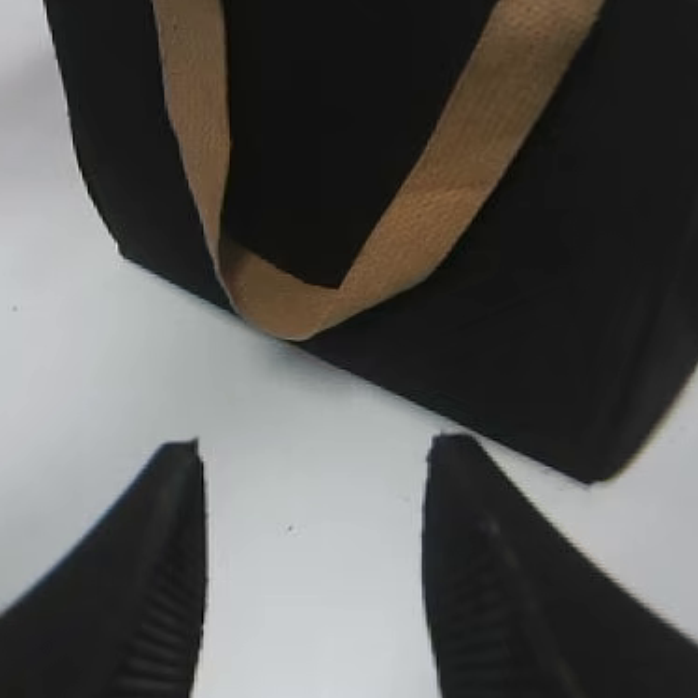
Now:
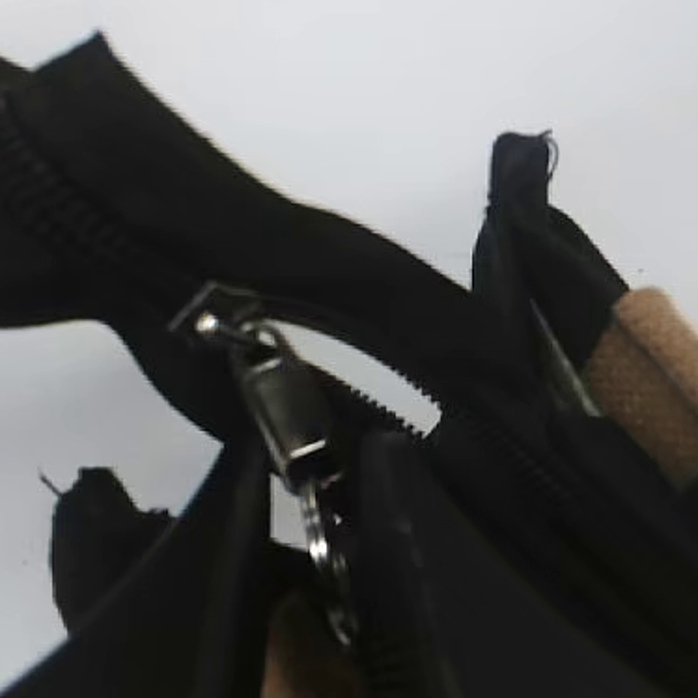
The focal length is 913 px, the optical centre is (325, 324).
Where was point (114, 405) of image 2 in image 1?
[45, 80]
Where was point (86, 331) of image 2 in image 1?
[12, 44]
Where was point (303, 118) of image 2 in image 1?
out of view
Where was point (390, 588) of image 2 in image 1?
on the gripper
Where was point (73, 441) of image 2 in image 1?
[22, 106]
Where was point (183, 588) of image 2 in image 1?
on the gripper
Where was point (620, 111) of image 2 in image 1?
out of view
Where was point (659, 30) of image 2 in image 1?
out of view
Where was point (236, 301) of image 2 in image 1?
out of view
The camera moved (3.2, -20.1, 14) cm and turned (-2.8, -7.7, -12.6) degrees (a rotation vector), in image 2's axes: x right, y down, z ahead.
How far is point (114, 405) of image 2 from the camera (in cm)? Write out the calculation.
Match in image 1: (45, 80)
Lens distortion: small
With the camera's turn undone = (45, 80) rotated by (2.8, 7.7, 12.6) degrees = (234, -2)
Parallax in y = -2 − 405 = -407 px
Pixels from centre = -2 − 324 = -326 px
Depth = (focal length × move down − pixels from centre × move ahead) ÷ parallax = (913 × (-20.1) − (-326) × 14) ÷ (-407) = (-18351.3 − (-4564)) ÷ (-407) = -13787.3 ÷ (-407) = 33.9 cm
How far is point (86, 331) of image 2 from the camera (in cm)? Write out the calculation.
Match in image 1: (12, 44)
Lens distortion: small
With the camera's turn undone = (12, 44) rotated by (2.8, 7.7, 12.6) degrees = (210, -43)
Parallax in y = -43 − 331 = -374 px
Pixels from centre = -43 − 324 = -367 px
Depth = (focal length × move down − pixels from centre × move ahead) ÷ parallax = (913 × (-20.1) − (-367) × 14) ÷ (-374) = (-18351.3 − (-5138)) ÷ (-374) = -13213.3 ÷ (-374) = 35.3 cm
